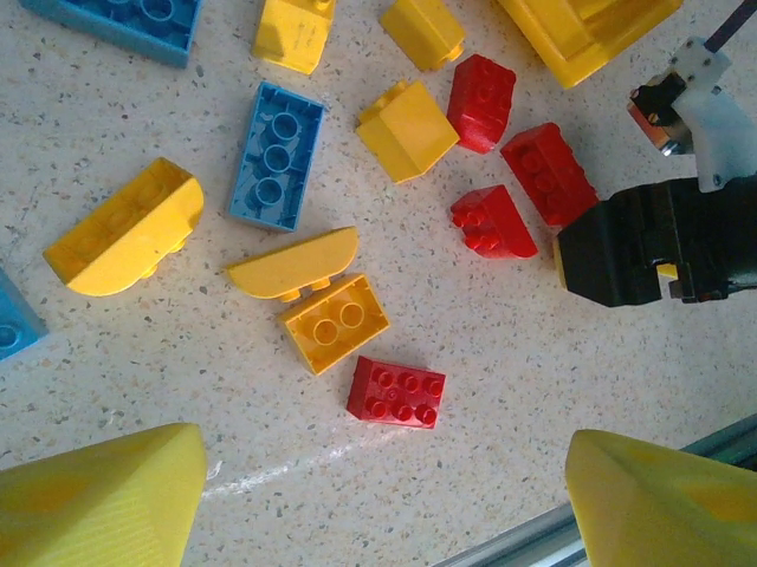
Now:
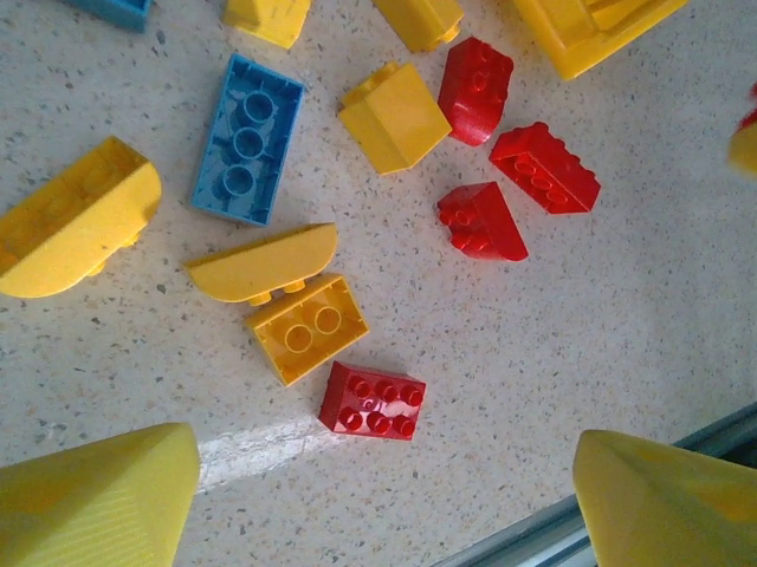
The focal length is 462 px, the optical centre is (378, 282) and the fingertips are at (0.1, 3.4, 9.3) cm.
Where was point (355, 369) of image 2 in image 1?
[378, 361]
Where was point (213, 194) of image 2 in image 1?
[247, 204]
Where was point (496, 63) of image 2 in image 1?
[499, 76]
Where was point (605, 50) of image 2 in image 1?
[602, 58]
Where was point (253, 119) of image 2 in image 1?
[281, 137]
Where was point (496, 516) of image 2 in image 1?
[520, 507]
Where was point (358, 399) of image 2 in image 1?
[382, 389]
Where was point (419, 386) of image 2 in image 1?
[439, 378]
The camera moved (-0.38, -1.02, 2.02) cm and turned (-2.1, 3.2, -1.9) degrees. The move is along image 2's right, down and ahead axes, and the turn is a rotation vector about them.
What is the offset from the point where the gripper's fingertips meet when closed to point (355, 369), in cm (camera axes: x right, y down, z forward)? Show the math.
In image 1: (378, 361)
Lens distortion: small
Without the rotation = (378, 361) rotated by (2.1, -3.2, 1.9) degrees = (350, 343)
Disparity in y = 343 − 369 = -26 px
Pixels from centre = 343 − 282 = 61 px
Depth = (focal length × move down − pixels from centre × move ahead) / disparity = (462 × (-1.02) − 61 × 2.02) / (-26) = (-471.24 − 123.22) / (-26) = -594.46 / (-26) = 22.9 cm
Right of the camera = (x − centre x) × depth / focal length = (355 − 378) × 22.9 / 462 = -1.1 cm
Down from the camera = (y − centre y) × depth / focal length = (369 − 282) × 22.9 / 462 = 4.3 cm
Offset = (right, down, depth) − fingertips = (-1.1, 4.3, 22.9) − (0.1, 3.4, 9.3) = (-1.2, 0.9, 13.6) cm
Is that point where the fingertips would close? no
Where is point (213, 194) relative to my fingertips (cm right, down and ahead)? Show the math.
In image 1: (247, 204)
Lens distortion: small
Without the rotation = (247, 204) rotated by (2.1, -3.2, 1.9) degrees = (221, 180)
Disparity in y = 180 − 194 = -14 px
Pixels from centre = 180 − 282 = -102 px
Depth = (focal length × move down − pixels from centre × move ahead) / disparity = (462 × (-1.02) − (-102) × 2.02) / (-14) = (-471.24 − (-206.04)) / (-14) = -265.2 / (-14) = 18.9 cm
Right of the camera = (x − centre x) × depth / focal length = (213 − 378) × 18.9 / 462 = -6.7 cm
Down from the camera = (y − centre y) × depth / focal length = (194 − 282) × 18.9 / 462 = -3.6 cm
Offset = (right, down, depth) − fingertips = (-6.7, -3.6, 18.9) − (0.1, 3.4, 9.3) = (-6.8, -7.0, 9.6) cm
Is that point where the fingertips would close? no
